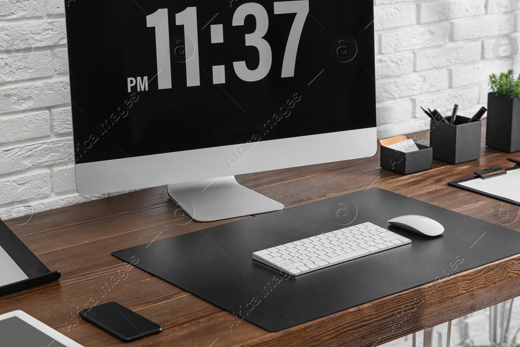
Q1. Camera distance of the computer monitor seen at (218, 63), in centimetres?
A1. 185.3 centimetres.

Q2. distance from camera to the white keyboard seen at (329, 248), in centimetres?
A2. 166.8 centimetres.

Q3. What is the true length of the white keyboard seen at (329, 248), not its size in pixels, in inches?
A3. 10.4 inches.

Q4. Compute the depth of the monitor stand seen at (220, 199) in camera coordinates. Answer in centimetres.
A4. 191.4 centimetres.

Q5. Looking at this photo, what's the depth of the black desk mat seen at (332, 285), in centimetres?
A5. 155.9 centimetres.

